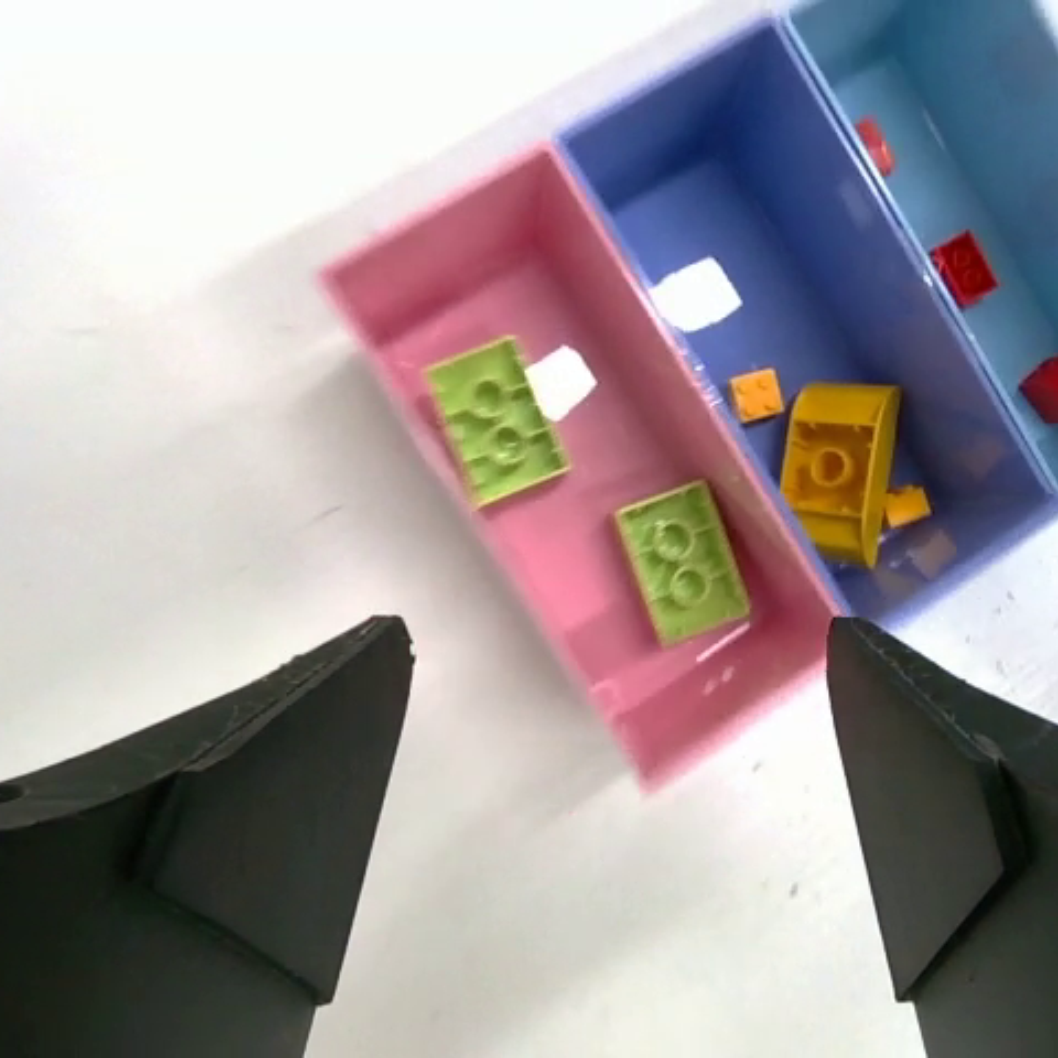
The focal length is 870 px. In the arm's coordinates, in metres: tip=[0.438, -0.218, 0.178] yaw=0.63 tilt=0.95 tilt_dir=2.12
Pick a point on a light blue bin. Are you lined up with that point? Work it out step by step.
Light blue bin: at (992, 111)
Spot straight below the gripper: (578, 611)
Error right in the image ≈ 0.138 m
Error up in the image ≈ 0.168 m
Image right, in the arm's axes = (cos(yaw), sin(yaw)) = (cos(0.63), sin(0.63)) = (0.808, 0.589)
Image up, in the arm's axes = (-sin(yaw), cos(yaw)) = (-0.589, 0.808)
Move = error right × image right + error up × image up = 0.138 × (0.808, 0.589) + 0.168 × (-0.589, 0.808) = (0.013, 0.217) m
Target = tip + move = (0.438, -0.218) + (0.013, 0.217) = (0.451, -0.001) m
Distance to move = √(0.013² + 0.217²) = 0.217 m
Lined up (within 0.02 m)? 0.217 ≥ 0.02, so no
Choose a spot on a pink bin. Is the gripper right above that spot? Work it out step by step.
Pink bin: at (386, 283)
Spot straight below the gripper: (578, 611)
Error right in the image ≈ -0.058 m
Error up in the image ≈ 0.097 m
Image right, in the arm's axes = (cos(yaw), sin(yaw)) = (cos(0.63), sin(0.63)) = (0.808, 0.589)
Image up, in the arm's axes = (-sin(yaw), cos(yaw)) = (-0.589, 0.808)
Move = error right × image right + error up × image up = -0.058 × (0.808, 0.589) + 0.097 × (-0.589, 0.808) = (-0.104, 0.044) m
Target = tip + move = (0.438, -0.218) + (-0.104, 0.044) = (0.334, -0.174) m
Distance to move = √((-0.104)² + 0.044²) = 0.113 m
Lined up (within 0.02 m)? 0.113 ≥ 0.02, so no
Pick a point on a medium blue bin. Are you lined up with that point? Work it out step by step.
Medium blue bin: at (739, 188)
Spot straight below the gripper: (578, 611)
Error right in the image ≈ 0.057 m
Error up in the image ≈ 0.151 m
Image right, in the arm's axes = (cos(yaw), sin(yaw)) = (cos(0.63), sin(0.63)) = (0.808, 0.589)
Image up, in the arm's axes = (-sin(yaw), cos(yaw)) = (-0.589, 0.808)
Move = error right × image right + error up × image up = 0.057 × (0.808, 0.589) + 0.151 × (-0.589, 0.808) = (-0.043, 0.156) m
Target = tip + move = (0.438, -0.218) + (-0.043, 0.156) = (0.395, -0.062) m
Distance to move = √((-0.043)² + 0.156²) = 0.162 m
Lined up (within 0.02 m)? 0.162 ≥ 0.02, so no
